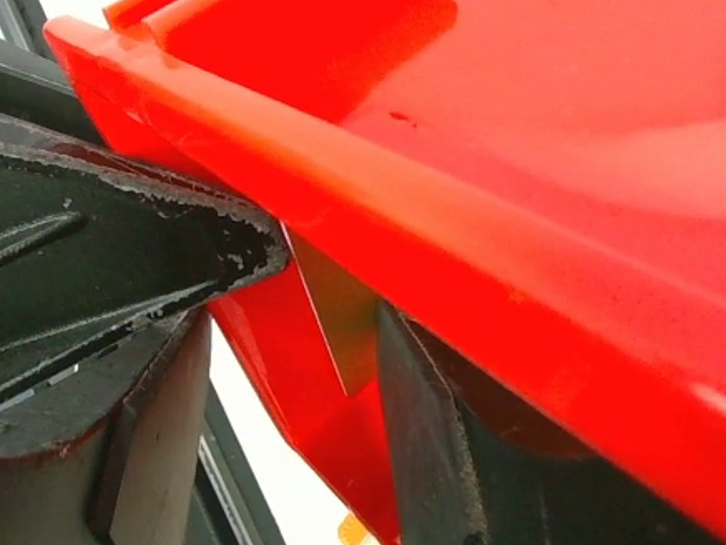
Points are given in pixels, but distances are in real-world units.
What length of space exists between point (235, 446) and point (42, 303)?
0.21 m

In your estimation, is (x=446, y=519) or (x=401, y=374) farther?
(x=401, y=374)

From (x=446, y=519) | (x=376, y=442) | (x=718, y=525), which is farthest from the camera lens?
(x=376, y=442)

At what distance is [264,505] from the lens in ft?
0.98

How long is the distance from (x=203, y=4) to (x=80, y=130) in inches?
1.63

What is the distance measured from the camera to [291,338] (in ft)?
0.48

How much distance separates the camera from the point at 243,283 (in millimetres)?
118

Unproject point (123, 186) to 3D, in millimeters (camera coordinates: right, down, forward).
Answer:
(-39, -14, 103)

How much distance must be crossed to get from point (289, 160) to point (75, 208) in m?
0.06

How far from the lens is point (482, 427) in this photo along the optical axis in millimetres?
76

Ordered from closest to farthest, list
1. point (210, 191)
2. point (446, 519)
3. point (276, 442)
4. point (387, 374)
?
point (446, 519) → point (210, 191) → point (387, 374) → point (276, 442)

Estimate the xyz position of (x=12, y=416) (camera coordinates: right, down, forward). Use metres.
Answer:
(-0.042, 0.017, 0.076)

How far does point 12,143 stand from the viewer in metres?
0.10

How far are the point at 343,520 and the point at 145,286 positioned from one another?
191 mm

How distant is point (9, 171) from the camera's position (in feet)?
0.32

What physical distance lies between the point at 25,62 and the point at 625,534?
120 millimetres

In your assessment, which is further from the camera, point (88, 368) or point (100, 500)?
point (88, 368)

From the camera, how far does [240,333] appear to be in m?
0.14

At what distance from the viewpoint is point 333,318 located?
0.451 ft

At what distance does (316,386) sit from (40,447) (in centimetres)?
10.4

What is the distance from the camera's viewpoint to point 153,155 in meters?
0.11

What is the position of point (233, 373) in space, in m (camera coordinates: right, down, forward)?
(-0.063, 0.048, 0.315)

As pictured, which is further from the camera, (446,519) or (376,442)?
(376,442)
